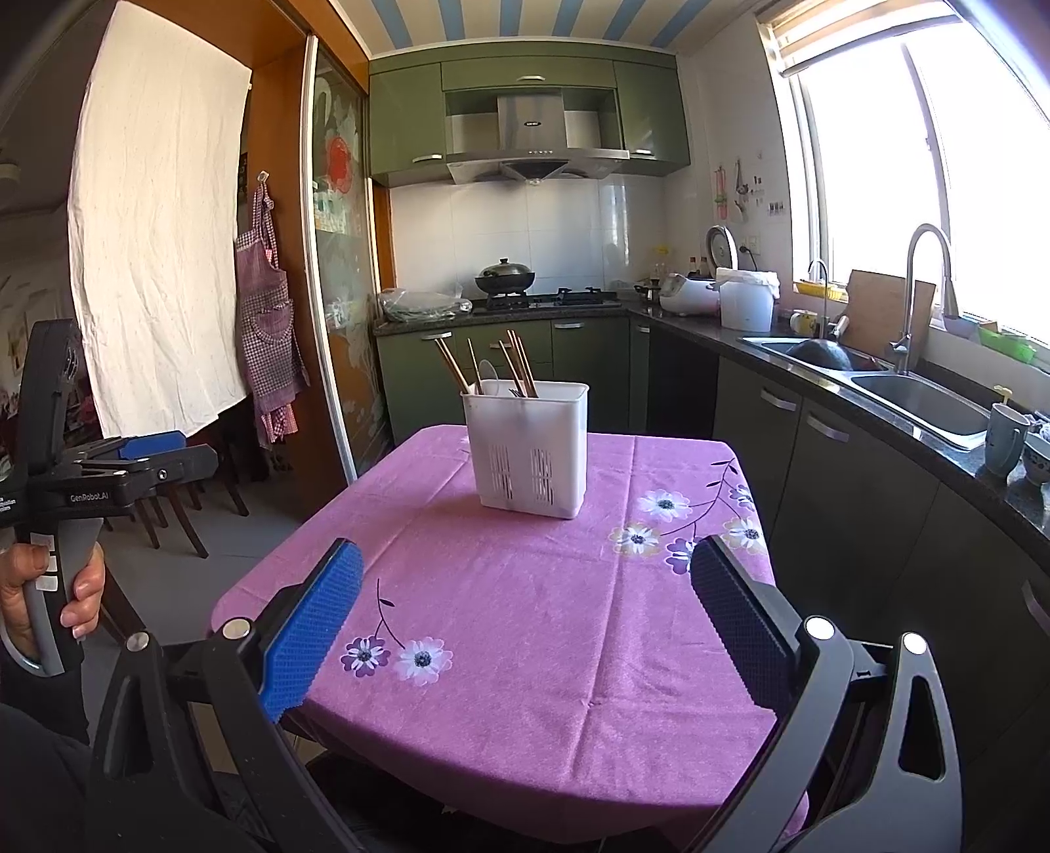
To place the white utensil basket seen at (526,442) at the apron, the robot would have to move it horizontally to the left in the image.
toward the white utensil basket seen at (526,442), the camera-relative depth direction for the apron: closer
